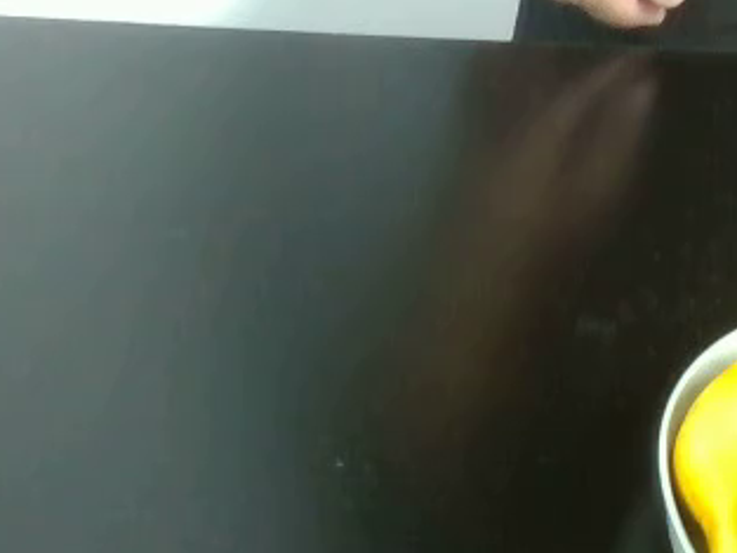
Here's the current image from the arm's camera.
the point at (5, 391) depth - 0.38 meters.
nearest to cam (the point at (17, 504)|the point at (217, 304)) - The point at (17, 504).
depth of the point at (408, 220) - 0.45 meters.
lens-to-point at (415, 358) distance - 0.40 meters.
